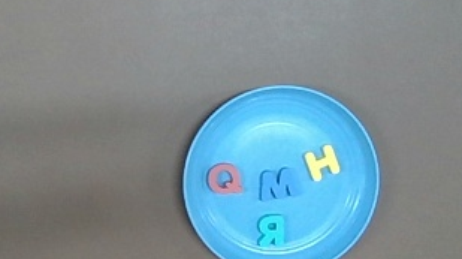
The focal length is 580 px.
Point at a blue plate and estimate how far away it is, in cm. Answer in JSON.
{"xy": [280, 174], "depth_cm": 59.8}
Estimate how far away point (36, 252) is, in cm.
62.0
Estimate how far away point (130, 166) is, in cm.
60.7
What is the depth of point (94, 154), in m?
0.606
